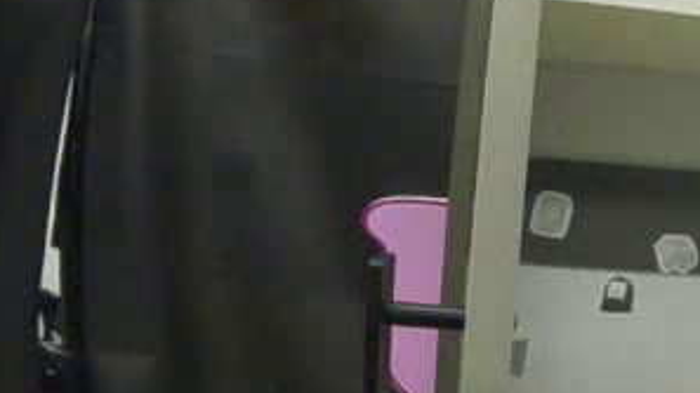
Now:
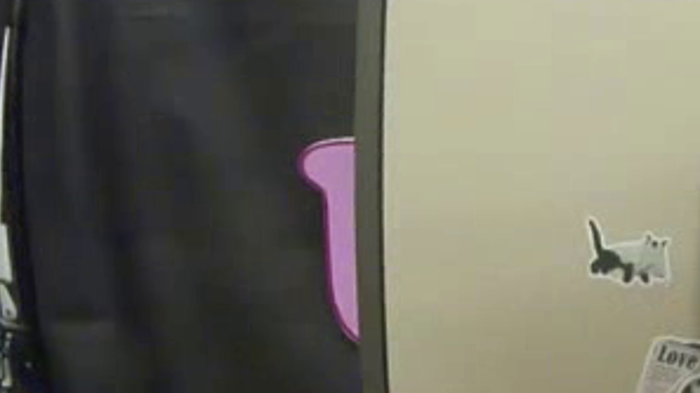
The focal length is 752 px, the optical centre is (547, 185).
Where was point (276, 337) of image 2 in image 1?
[326, 384]
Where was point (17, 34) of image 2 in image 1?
[86, 62]
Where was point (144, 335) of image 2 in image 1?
[193, 368]
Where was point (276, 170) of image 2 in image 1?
[338, 221]
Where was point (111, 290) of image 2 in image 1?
[164, 322]
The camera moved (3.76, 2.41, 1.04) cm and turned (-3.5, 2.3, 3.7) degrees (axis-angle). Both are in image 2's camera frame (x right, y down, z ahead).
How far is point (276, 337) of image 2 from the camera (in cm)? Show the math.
In image 1: (326, 384)
Lens distortion: too large to triangulate
Depth by eye ≈ 80.1 cm
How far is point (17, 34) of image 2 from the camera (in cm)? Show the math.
In image 1: (86, 62)
Lens distortion: too large to triangulate
Depth by eye ≈ 65.3 cm
